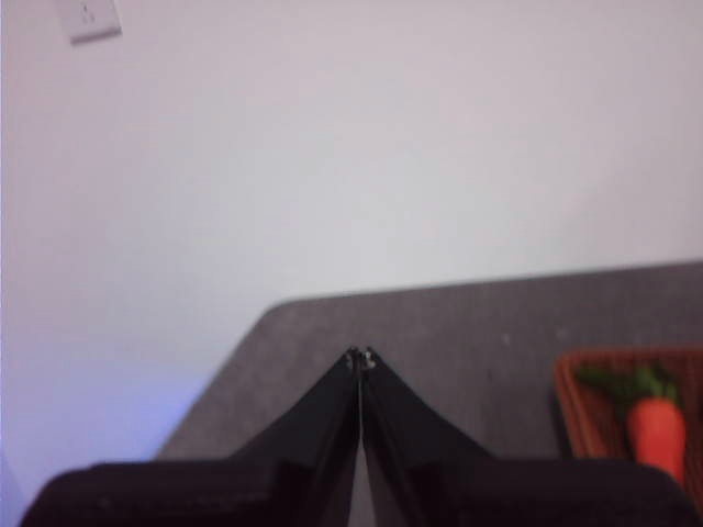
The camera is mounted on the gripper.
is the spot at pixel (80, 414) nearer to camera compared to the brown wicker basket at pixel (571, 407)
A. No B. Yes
A
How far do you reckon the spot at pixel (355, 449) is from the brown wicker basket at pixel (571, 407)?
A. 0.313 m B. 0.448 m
A
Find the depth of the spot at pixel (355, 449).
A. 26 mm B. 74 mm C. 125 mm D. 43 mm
C
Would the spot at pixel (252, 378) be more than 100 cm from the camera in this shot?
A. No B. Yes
A
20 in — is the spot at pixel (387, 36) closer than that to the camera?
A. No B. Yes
A
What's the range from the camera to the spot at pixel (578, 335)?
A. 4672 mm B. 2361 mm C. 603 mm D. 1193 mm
C
